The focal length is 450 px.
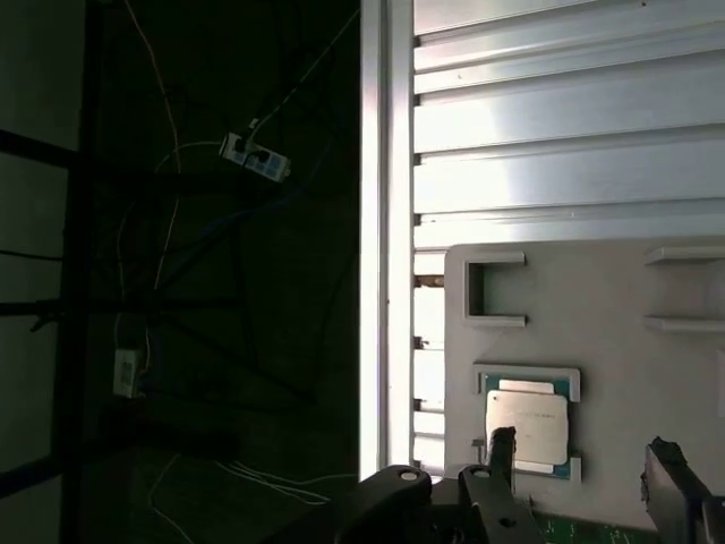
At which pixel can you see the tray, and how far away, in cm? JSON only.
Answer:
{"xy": [613, 283], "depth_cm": 21.4}

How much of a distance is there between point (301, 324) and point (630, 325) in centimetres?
95.9

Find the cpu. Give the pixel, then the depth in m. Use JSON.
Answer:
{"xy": [528, 430], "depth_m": 0.215}

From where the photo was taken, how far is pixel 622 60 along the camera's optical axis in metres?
0.222

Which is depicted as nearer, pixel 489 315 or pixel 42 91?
pixel 489 315

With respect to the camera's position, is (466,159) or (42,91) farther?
(42,91)

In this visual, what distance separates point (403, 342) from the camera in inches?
9.87

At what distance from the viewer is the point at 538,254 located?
22.7cm

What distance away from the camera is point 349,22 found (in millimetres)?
1081

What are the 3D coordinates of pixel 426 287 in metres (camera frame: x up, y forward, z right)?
(-0.004, 0.253, 0.037)

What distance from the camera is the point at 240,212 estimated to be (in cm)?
119.2

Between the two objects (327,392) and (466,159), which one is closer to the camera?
(466,159)

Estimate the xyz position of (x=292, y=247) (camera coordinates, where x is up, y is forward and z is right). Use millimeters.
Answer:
(83, 1138, -171)

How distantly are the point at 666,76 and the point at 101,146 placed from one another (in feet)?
5.099

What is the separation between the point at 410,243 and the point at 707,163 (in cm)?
14.6

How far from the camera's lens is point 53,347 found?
1.276 meters

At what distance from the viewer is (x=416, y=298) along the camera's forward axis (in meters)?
0.255

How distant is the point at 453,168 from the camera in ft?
0.812

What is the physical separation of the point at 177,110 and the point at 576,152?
130.5cm
